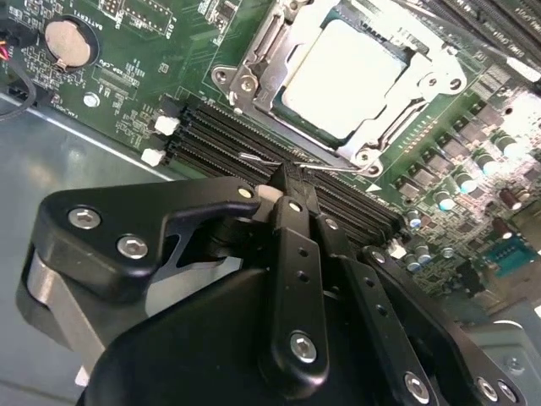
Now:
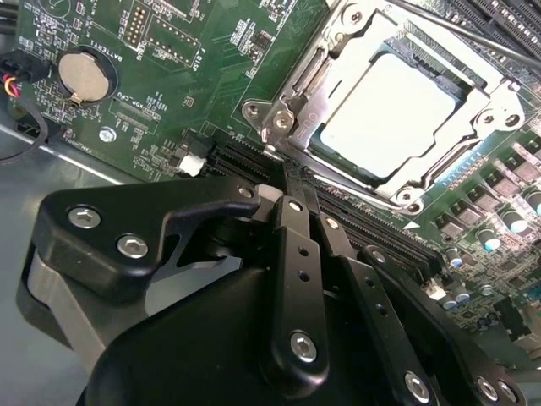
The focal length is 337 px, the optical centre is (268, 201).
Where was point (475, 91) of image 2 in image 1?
[418, 55]
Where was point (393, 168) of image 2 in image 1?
[350, 130]
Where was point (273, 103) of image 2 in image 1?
[238, 68]
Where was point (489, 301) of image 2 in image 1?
[452, 264]
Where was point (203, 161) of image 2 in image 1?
[176, 121]
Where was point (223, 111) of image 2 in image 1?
[195, 77]
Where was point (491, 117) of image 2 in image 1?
[434, 80]
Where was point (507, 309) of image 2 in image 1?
[467, 271]
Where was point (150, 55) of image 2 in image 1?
[127, 24]
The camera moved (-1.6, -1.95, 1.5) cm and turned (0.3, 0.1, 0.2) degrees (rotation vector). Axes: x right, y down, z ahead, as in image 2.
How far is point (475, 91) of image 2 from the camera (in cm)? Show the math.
Same point in image 1: (418, 55)
Lens distortion: small
Without the rotation = (418, 55) rotated by (-0.3, -0.1, -0.2) degrees = (416, 57)
Shift in x = 416 - 475 = -59 px
Pixels from centre = 416 - 268 = 148 px
Depth = (focal length * move right - pixels from centre * move ahead) / shift = (337 * (-1.6) - 148 * 1.5) / (-59) = (-539.2 - 222) / (-59) = -761.2 / (-59) = 12.9 cm
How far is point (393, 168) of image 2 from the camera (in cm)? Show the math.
Same point in image 1: (350, 130)
Lens distortion: small
Without the rotation = (350, 130) rotated by (-0.3, -0.1, -0.2) degrees = (349, 132)
Shift in x = 349 - 393 = -44 px
Pixels from centre = 349 - 268 = 81 px
Depth = (focal length * move right - pixels from centre * move ahead) / shift = (337 * (-1.6) - 81 * 1.5) / (-44) = (-539.2 - 121.5) / (-44) = -660.7 / (-44) = 15.0 cm
